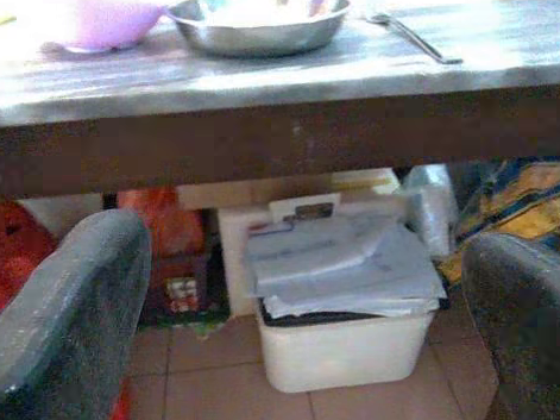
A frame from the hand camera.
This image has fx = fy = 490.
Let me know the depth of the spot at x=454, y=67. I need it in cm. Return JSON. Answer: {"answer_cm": 35}
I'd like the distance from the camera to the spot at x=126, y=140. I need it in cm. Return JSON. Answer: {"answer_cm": 37}
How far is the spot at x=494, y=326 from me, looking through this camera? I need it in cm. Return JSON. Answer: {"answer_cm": 9}
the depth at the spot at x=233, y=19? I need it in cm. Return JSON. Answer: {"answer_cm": 44}
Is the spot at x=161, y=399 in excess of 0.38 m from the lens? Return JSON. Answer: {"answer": true}
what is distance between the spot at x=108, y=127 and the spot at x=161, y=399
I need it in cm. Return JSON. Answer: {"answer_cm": 74}
